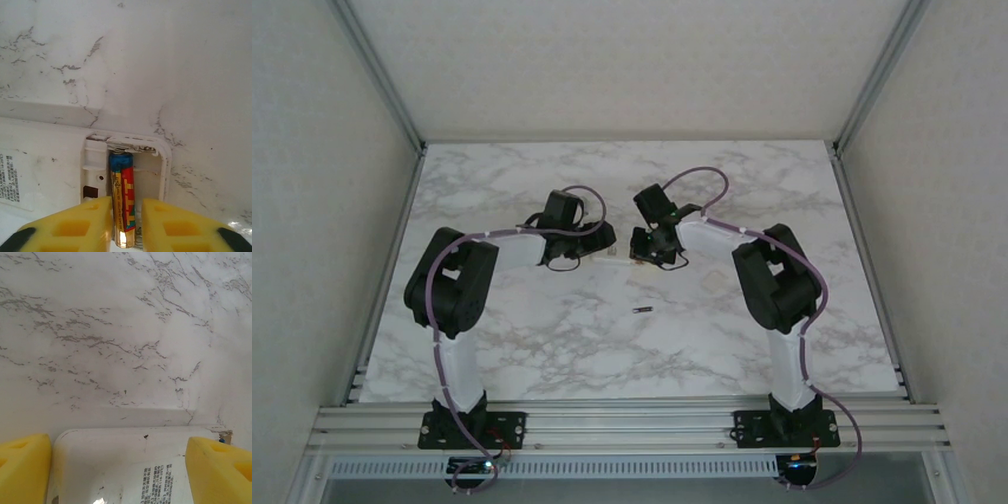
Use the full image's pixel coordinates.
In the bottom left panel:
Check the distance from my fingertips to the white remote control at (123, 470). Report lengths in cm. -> The white remote control at (123, 470) lies roughly 1.0 cm from the fingertips.
